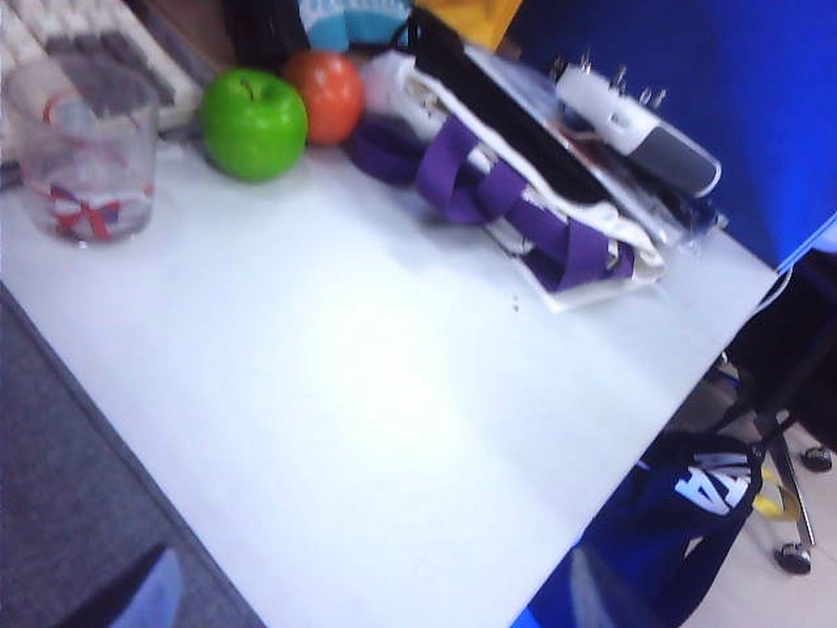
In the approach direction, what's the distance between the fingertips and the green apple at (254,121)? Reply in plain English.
Projected onto the approach axis, the distance from the fingertips to the green apple at (254,121) comes to 380 millimetres.
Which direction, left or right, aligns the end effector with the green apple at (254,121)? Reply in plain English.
In this image, the green apple at (254,121) sits on the gripper's left.
